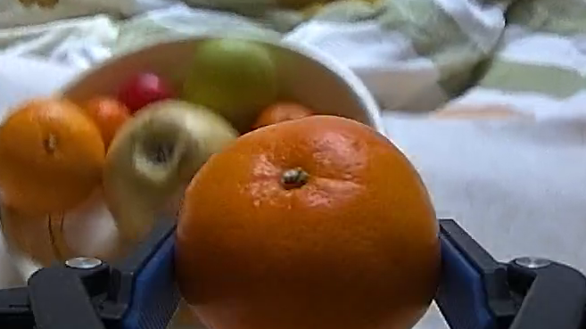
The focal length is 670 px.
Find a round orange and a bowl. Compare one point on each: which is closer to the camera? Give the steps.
Round orange: pixel (305, 232), depth ≈ 11.0 cm
Bowl: pixel (310, 78), depth ≈ 36.2 cm
Depths: 11.0 < 36.2
Answer: round orange
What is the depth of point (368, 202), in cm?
11.3
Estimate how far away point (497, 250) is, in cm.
30.2
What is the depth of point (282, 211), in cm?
11.2
